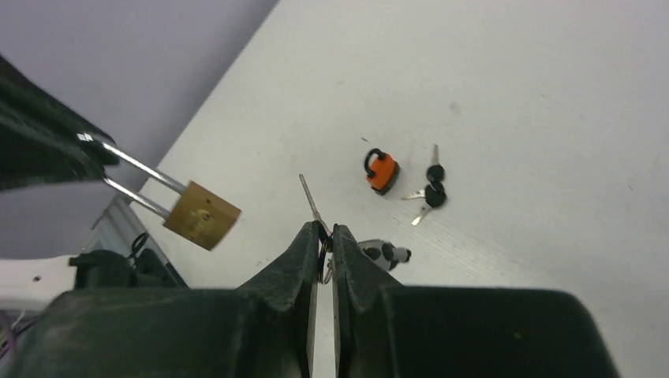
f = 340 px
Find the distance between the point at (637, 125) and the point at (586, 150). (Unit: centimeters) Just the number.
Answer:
5.2
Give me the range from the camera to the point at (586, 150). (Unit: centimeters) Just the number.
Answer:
36.7
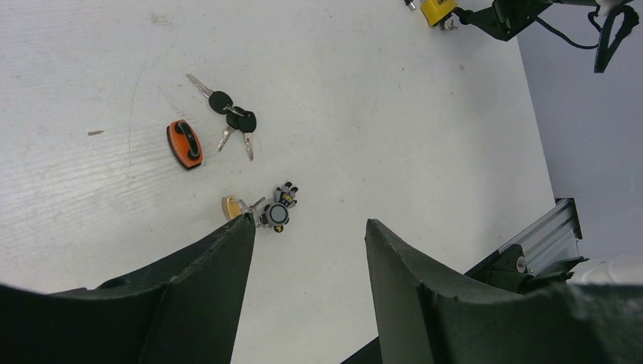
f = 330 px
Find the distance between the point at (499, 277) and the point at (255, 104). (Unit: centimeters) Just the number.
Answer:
46.0
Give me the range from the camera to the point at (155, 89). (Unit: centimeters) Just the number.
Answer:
32.6
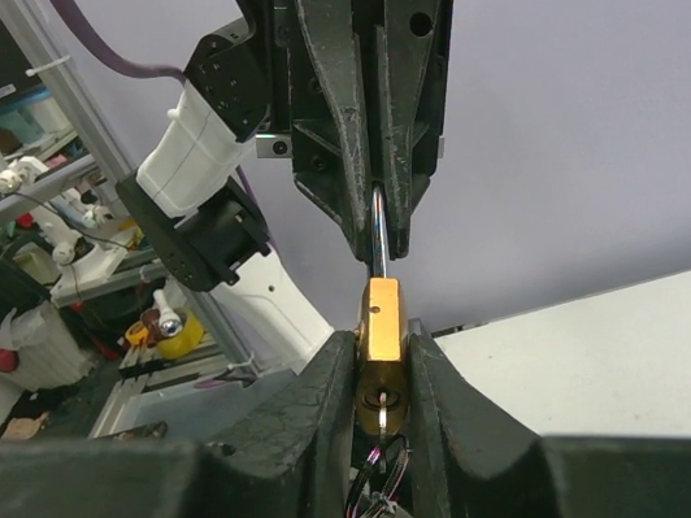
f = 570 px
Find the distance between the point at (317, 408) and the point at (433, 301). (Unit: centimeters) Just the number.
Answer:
80.8
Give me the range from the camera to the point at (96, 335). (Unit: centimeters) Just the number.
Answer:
260.0
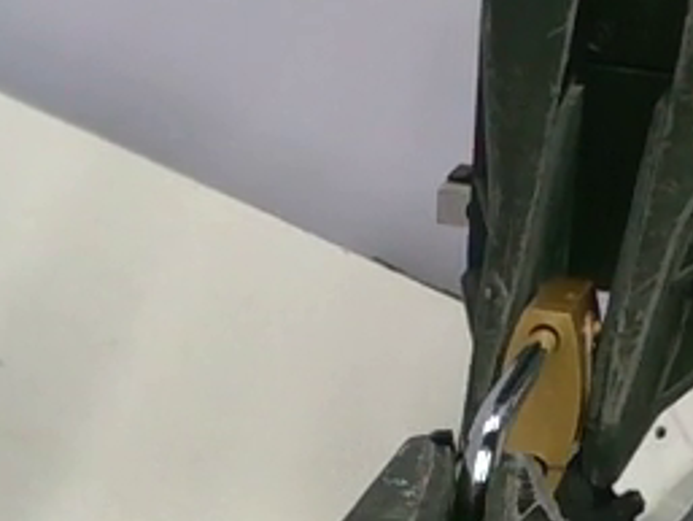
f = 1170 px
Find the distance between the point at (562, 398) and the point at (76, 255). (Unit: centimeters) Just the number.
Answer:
63.7
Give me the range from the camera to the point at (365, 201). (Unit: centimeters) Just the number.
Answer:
91.1
